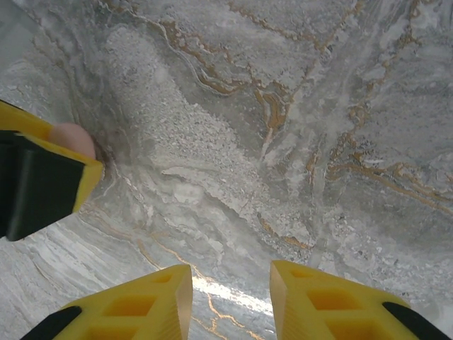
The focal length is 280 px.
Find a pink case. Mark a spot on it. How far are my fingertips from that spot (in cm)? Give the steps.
Where the fingertips would meet: pixel (230, 275), depth ≈ 9.3 cm
Pink case: pixel (73, 138), depth ≈ 20.1 cm
Ahead = object depth − fingertip depth = 20.1 − 9.3 = 10.8 cm
Right of the fingertips ≈ -11.4 cm
Down from the fingertips ≈ -5.9 cm
Total distance = √(ahead² + right² + down²) = √(10.8² + (-11.4)² + (-5.9)²) = 16.8 cm
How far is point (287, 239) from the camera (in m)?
0.178
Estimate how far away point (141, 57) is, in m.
0.217
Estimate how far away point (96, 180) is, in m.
0.206
